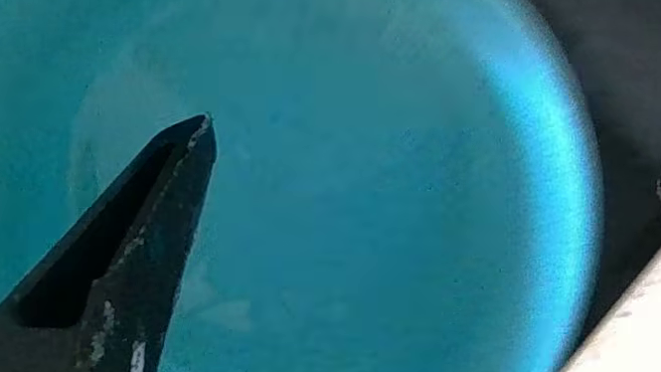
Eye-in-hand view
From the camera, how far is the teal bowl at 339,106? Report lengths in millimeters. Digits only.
146
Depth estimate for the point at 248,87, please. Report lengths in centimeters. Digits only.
14.5
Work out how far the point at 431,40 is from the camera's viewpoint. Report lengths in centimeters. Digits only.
13.9
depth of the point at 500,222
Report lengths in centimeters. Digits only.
14.2
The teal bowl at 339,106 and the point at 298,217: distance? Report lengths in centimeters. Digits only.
2.8
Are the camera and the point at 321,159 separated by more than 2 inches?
yes
